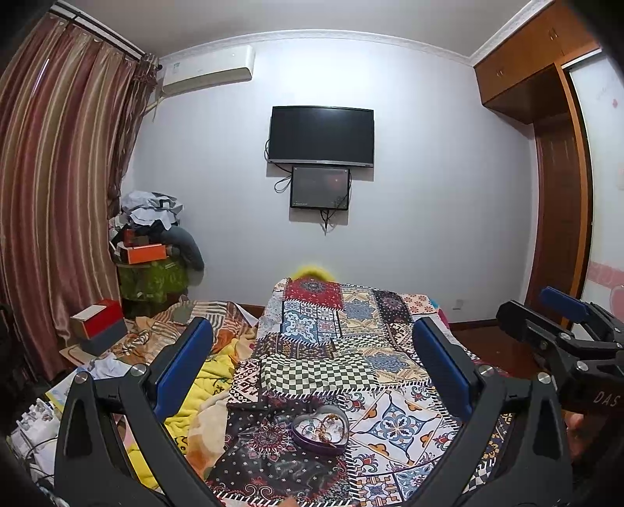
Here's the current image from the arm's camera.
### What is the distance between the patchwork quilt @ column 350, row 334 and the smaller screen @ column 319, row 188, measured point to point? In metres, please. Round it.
1.06 metres

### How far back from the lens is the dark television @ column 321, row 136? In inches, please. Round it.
60 inches

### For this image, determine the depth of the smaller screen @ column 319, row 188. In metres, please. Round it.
1.57 metres

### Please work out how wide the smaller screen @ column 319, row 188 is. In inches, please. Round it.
16 inches

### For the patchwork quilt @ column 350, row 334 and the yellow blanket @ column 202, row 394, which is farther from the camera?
The patchwork quilt

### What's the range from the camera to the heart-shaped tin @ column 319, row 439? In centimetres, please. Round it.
30 centimetres

